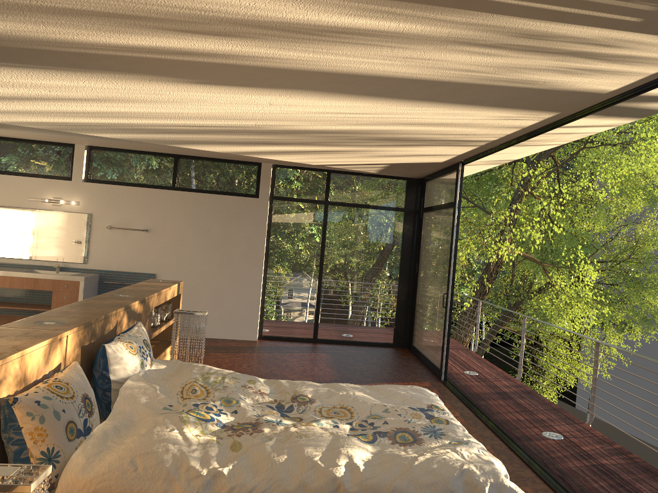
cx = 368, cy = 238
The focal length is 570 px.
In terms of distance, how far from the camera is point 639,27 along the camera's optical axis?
2.10m

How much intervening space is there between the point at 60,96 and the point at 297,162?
121 inches

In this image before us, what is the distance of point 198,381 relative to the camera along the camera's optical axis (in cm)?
304

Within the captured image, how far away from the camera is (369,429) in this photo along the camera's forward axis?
283 cm

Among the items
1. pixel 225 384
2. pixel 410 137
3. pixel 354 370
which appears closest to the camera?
pixel 225 384

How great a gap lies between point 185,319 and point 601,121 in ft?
11.5

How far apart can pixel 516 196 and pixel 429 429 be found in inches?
414

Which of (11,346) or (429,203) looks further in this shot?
(429,203)

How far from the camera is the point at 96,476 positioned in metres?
2.05

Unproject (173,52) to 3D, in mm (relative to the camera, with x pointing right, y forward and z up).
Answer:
(-694, 2025, 660)

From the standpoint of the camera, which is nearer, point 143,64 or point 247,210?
point 143,64

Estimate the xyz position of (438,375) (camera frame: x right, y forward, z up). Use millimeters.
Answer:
(803, 6543, -1590)

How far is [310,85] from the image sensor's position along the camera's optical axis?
2.60 meters

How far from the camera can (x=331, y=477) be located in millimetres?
2209

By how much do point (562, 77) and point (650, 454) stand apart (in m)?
39.2

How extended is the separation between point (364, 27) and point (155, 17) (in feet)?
2.15

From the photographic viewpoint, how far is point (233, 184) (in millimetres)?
7917

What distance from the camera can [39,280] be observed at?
22.9 feet

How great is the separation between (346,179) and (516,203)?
4101 mm

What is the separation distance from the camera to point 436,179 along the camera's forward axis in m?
7.43

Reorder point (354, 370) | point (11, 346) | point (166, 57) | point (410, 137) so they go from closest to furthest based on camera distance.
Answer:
point (166, 57) → point (11, 346) → point (410, 137) → point (354, 370)

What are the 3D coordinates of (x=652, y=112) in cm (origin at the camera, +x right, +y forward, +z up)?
(205, 409, 91)

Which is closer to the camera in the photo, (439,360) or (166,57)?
(166,57)
